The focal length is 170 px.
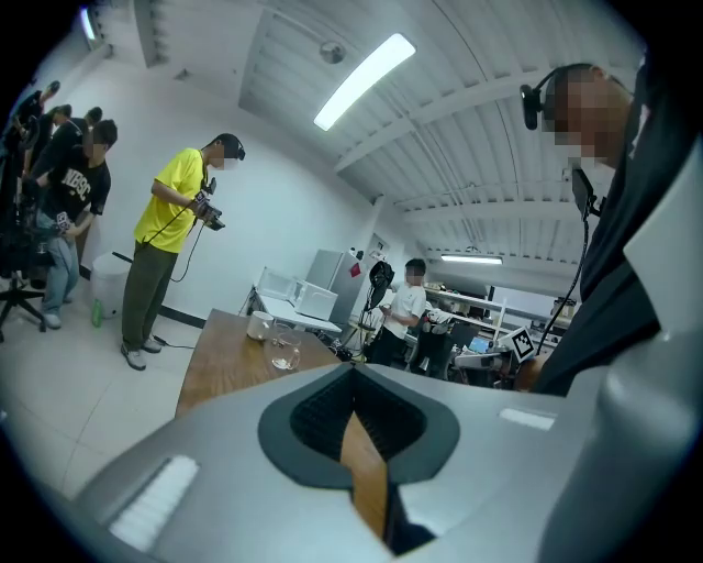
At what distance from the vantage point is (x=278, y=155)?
5.765 ft

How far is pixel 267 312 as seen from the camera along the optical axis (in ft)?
3.31

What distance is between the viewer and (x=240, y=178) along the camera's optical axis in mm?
1565

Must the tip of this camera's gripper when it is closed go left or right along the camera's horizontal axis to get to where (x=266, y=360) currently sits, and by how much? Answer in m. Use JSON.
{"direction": "left", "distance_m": 0.294}

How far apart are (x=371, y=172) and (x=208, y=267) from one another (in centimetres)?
254.8

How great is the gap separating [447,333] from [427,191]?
199.4cm

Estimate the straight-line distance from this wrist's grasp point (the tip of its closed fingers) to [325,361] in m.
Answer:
0.66

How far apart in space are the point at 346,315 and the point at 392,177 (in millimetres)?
2092

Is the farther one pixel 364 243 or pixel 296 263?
pixel 364 243

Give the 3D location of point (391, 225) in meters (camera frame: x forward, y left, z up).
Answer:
(2.824, -0.726, 0.954)

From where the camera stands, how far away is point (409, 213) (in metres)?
2.84

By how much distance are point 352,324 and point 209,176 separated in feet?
8.33

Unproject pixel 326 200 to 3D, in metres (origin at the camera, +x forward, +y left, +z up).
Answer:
(2.253, 0.346, 1.142)

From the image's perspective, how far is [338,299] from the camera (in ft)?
6.29

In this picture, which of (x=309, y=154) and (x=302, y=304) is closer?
(x=302, y=304)

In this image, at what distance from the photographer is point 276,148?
1724 mm

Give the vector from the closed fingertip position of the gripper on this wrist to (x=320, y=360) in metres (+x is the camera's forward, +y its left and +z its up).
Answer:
(0.562, 0.140, -0.297)

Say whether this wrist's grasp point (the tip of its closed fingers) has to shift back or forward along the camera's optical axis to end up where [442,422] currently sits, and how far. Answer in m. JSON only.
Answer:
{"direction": "back", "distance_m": 0.058}

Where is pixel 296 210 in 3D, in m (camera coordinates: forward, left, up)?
(2.023, 0.716, 0.905)

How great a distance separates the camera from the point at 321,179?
2.16 m

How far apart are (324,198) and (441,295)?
302.6cm

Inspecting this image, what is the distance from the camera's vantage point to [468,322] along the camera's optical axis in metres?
2.78

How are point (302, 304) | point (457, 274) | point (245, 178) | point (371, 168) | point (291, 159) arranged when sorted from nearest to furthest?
point (302, 304) → point (245, 178) → point (291, 159) → point (371, 168) → point (457, 274)

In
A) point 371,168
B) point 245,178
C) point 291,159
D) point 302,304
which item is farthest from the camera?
point 371,168

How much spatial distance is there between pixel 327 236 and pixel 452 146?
75.48 inches

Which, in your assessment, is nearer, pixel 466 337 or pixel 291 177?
pixel 291 177

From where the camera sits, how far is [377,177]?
91.75 inches
